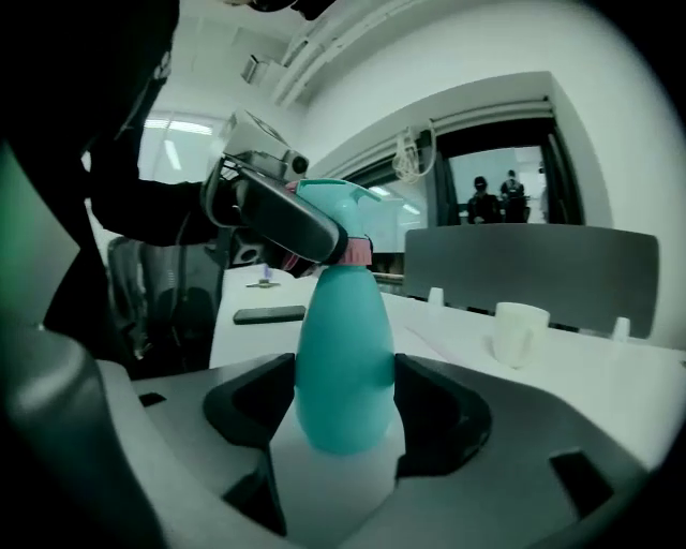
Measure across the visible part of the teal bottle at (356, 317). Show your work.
Real span ≈ 4.6 cm
Opposite edges: (304, 317), (387, 317)
Span in pixels = 387 − 304 = 83 px
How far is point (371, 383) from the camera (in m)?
0.073
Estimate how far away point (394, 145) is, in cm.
88.4
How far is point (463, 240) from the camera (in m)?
0.398
